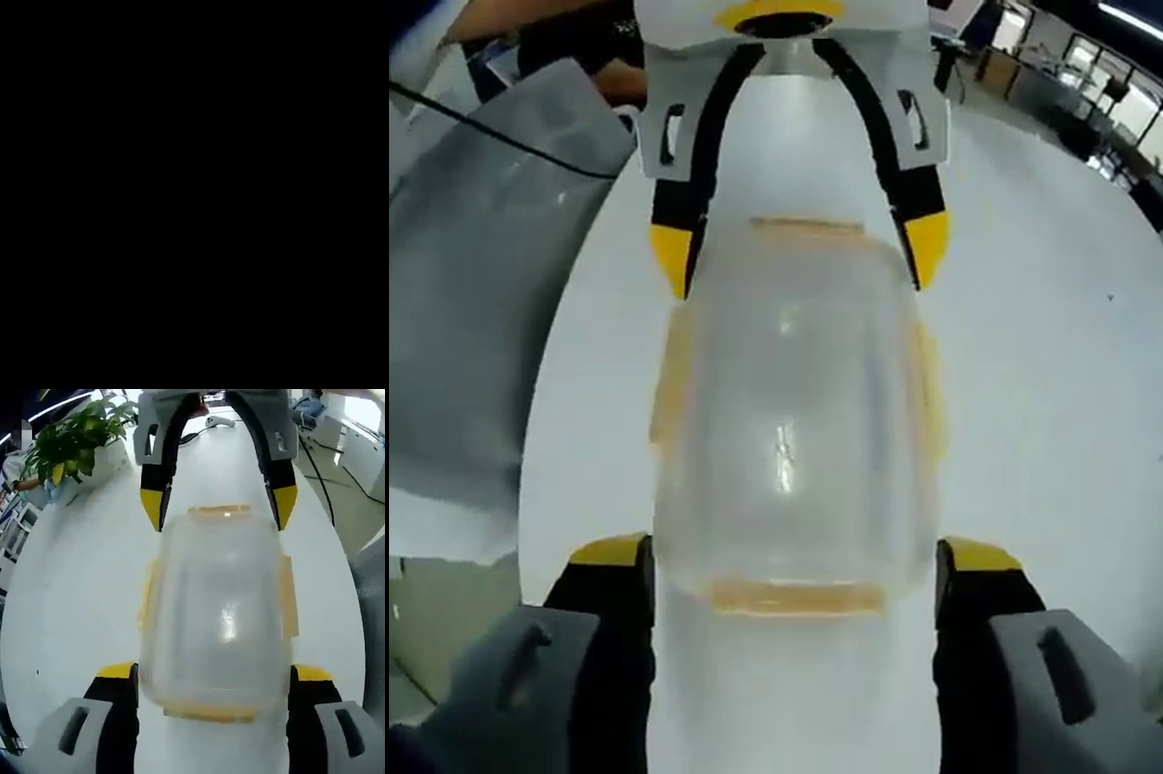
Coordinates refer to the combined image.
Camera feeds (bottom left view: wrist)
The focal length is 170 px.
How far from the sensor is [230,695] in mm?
141

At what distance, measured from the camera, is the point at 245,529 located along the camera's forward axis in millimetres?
219

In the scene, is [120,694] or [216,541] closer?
[120,694]

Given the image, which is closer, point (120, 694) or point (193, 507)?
point (120, 694)

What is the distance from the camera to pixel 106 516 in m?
0.326

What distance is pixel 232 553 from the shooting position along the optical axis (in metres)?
0.204

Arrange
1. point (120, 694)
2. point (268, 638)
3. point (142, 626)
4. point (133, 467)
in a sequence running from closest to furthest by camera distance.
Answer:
point (120, 694) → point (268, 638) → point (142, 626) → point (133, 467)

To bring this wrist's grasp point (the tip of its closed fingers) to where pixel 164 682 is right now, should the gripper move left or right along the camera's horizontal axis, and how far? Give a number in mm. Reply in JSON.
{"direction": "left", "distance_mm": 49}

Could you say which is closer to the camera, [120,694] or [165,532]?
[120,694]

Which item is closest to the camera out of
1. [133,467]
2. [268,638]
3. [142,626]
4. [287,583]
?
[268,638]

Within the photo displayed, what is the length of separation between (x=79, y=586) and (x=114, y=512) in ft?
0.571

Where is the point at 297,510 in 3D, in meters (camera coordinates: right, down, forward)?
(0.166, -0.119, 0.219)

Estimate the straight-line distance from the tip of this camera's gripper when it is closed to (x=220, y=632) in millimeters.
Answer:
47

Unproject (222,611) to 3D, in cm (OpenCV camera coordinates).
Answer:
(3.1, 3.1, 17.5)

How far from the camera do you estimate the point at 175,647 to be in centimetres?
17.1

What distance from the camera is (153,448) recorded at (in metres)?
0.093

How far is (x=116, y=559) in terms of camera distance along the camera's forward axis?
26.0 cm

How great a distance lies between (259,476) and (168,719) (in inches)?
16.51

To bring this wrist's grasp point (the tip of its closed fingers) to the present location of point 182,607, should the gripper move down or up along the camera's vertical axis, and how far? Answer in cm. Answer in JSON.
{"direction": "up", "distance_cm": 2.6}

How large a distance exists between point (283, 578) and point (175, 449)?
0.176 metres

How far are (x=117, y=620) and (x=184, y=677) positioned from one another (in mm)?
120

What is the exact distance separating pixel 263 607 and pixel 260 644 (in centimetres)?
4.0

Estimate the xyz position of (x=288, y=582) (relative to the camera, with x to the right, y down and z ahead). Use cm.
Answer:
(11.2, 0.0, 17.8)

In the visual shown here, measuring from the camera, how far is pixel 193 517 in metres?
0.253

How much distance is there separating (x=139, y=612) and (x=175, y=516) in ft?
0.522

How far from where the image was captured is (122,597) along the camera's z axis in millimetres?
226

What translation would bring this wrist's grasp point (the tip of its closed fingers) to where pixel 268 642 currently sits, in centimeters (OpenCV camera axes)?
(6.2, 0.8, 3.0)
